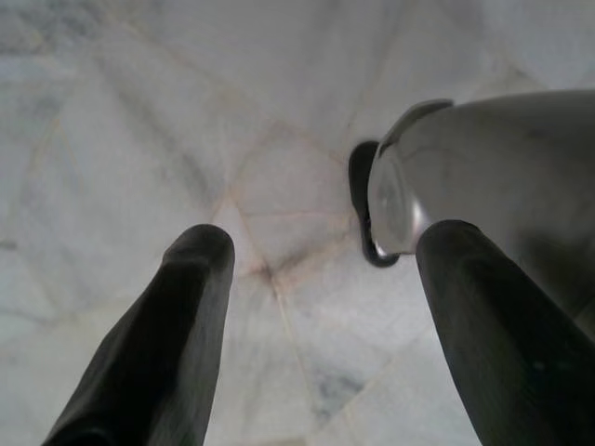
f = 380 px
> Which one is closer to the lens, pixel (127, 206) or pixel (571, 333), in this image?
pixel (571, 333)
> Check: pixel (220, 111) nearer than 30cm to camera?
no
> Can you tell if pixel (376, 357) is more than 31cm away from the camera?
yes
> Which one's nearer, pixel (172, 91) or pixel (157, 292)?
pixel (157, 292)
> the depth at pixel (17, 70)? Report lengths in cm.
roughly 56.4cm
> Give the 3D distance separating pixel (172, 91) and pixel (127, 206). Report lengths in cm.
roughly 18.9cm
